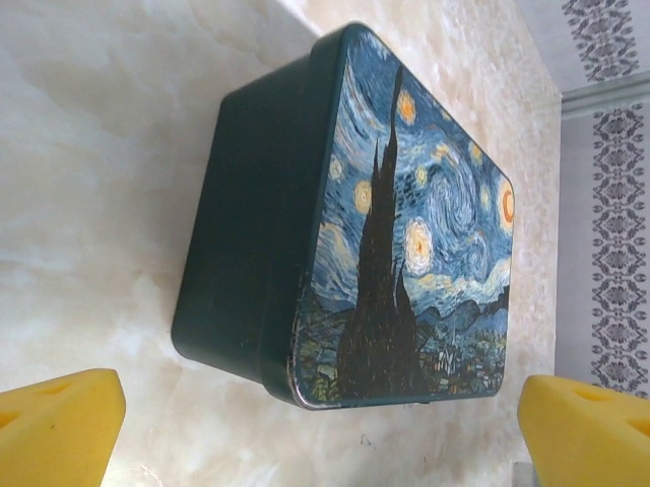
the tin box seen at (x=406, y=223) depth (from camera) (mm) = 155
3D distance between the tin box seen at (x=406, y=223) and the spot at (x=352, y=441) (mm) = 159
true distance the spot at (x=102, y=56) to the spot at (x=457, y=332) (mm) = 186
